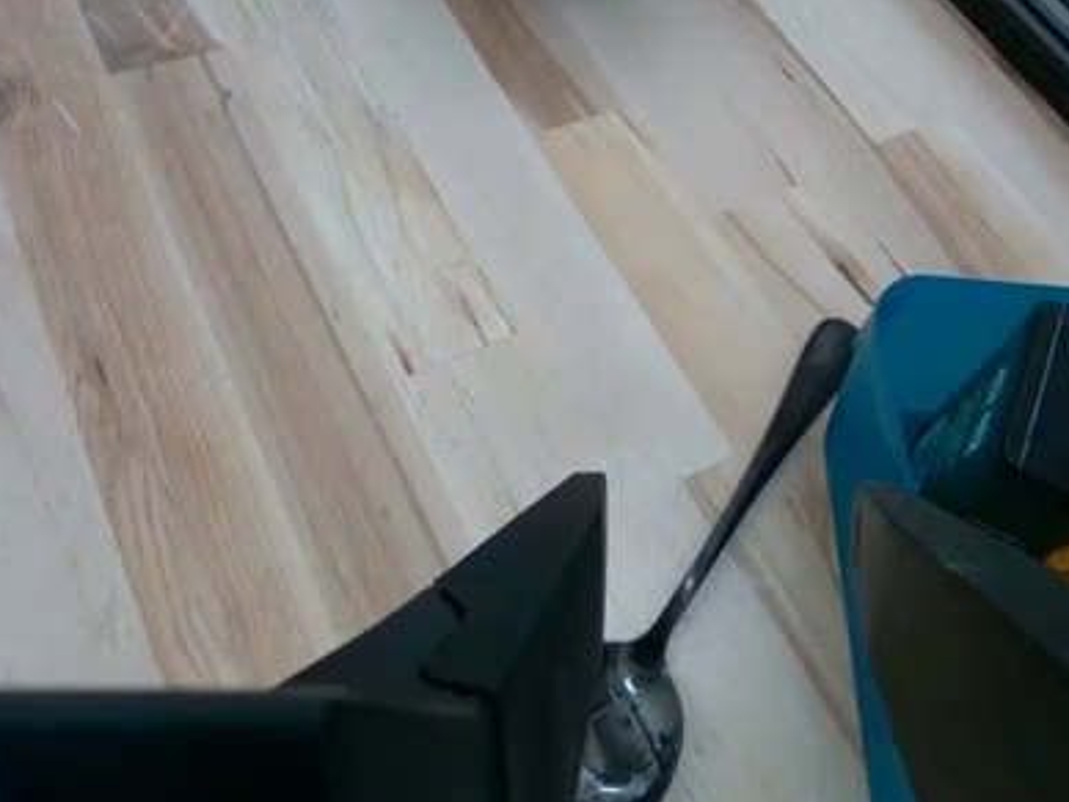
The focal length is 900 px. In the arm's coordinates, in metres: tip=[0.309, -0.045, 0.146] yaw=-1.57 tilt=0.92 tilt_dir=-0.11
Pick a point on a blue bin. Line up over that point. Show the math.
Blue bin: at (877, 436)
Spot straight below the gripper: (608, 723)
Error right in the image ≈ 0.067 m
Error up in the image ≈ 0.069 m
Image right, in the arm's axes = (cos(yaw), sin(yaw)) = (cos(-1.57), sin(-1.57)) = (0.001, -1.000)
Image up, in the arm's axes = (-sin(yaw), cos(yaw)) = (1.000, 0.001)
Move = error right × image right + error up × image up = 0.067 × (0.001, -1.000) + 0.069 × (1.000, 0.001) = (0.069, -0.067) m
Goal = tip + move = (0.309, -0.045) + (0.069, -0.067) = (0.378, -0.112) m
Length of the move = √(0.069² + (-0.067)²) = 0.096 m
Lined up before the move (within 0.02 m)? 0.096 ≥ 0.02, so no
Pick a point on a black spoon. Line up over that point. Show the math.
Black spoon: at (717, 525)
Spot straight below the gripper: (608, 723)
Error right in the image ≈ 0.034 m
Error up in the image ≈ 0.063 m
Image right, in the arm's axes = (cos(yaw), sin(yaw)) = (cos(-1.57), sin(-1.57)) = (0.001, -1.000)
Image up, in the arm's axes = (-sin(yaw), cos(yaw)) = (1.000, 0.001)
Move = error right × image right + error up × image up = 0.034 × (0.001, -1.000) + 0.063 × (1.000, 0.001) = (0.063, -0.034) m
Goal = tip + move = (0.309, -0.045) + (0.063, -0.034) = (0.372, -0.079) m
Length of the move = √(0.063² + (-0.034)²) = 0.072 m
Lined up before the move (within 0.02 m)? 0.072 ≥ 0.02, so no
